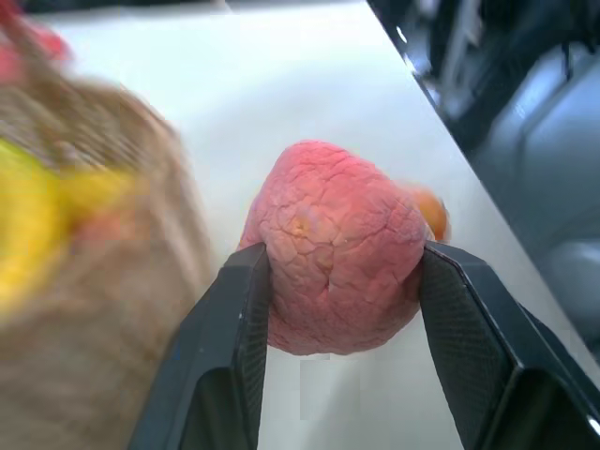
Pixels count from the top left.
need distance the small round pink peach seen at x=337, y=246 to the spot at pixel x=319, y=295
I need it in centimeters.
Answer:
roughly 1.3 cm
Estimate the camera's range to the small round pink peach seen at x=337, y=246. I need it in centimeters.
Answer:
roughly 8.3 cm
What is the direct line distance between the spot at pixel x=350, y=172 and the spot at pixel x=398, y=302 (centimeters)?
Answer:
roughly 3.3 cm
Find the distance between the spot at pixel x=319, y=295 and the camera. I need it in centimeters.
Answer:
roughly 8.7 cm
I want to know how far the spot at pixel x=245, y=249 is from the camera. I need it in centimeters.
Answer:
roughly 8.9 cm
What's the distance to the spot at pixel x=398, y=302 from the camera position (centimeters)?
Answer:
roughly 8.9 cm
